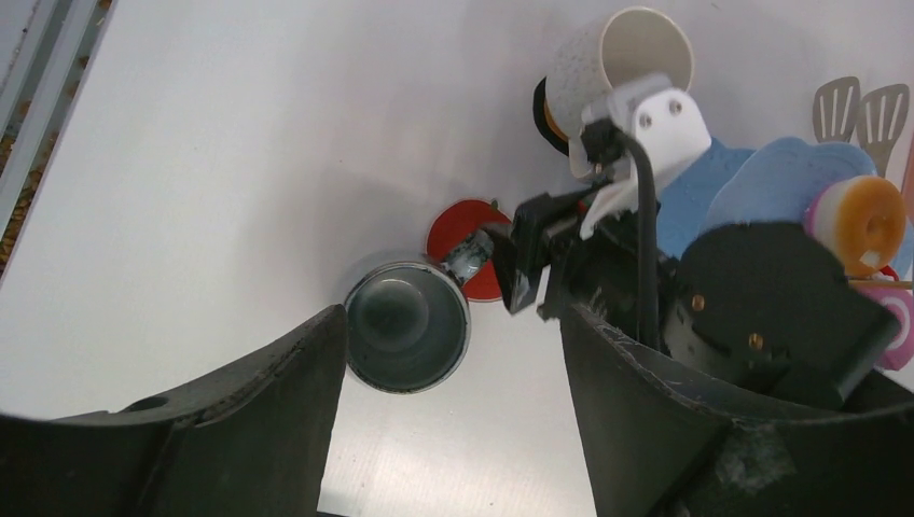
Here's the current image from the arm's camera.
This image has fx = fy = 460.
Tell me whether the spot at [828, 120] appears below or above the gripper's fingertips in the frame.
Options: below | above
above
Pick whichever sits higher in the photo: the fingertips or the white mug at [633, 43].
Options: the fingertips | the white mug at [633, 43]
the white mug at [633, 43]
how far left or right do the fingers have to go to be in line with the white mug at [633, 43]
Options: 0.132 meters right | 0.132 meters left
0.132 meters right
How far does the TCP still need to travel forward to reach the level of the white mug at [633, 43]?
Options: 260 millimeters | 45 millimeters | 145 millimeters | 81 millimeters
260 millimeters
